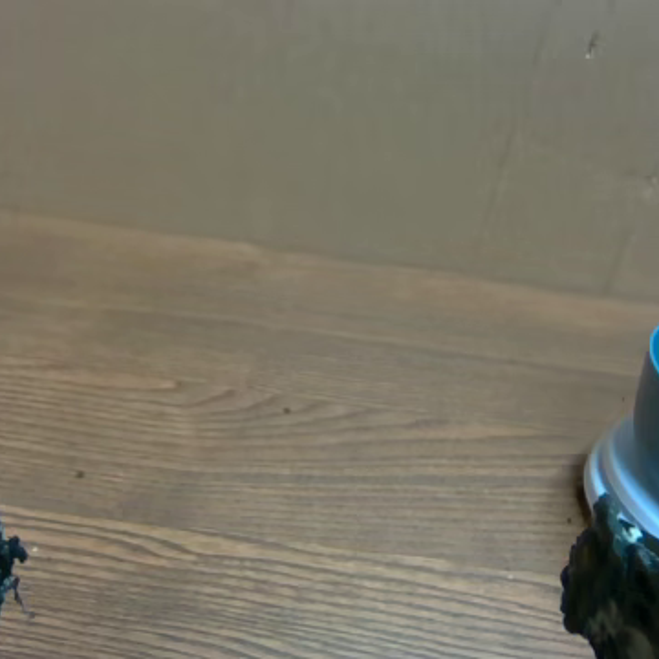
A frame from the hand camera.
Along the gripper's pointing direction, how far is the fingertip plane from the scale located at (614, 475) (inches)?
7.1 in
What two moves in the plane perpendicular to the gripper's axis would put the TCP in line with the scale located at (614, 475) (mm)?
Right: 169 mm, then down: 137 mm
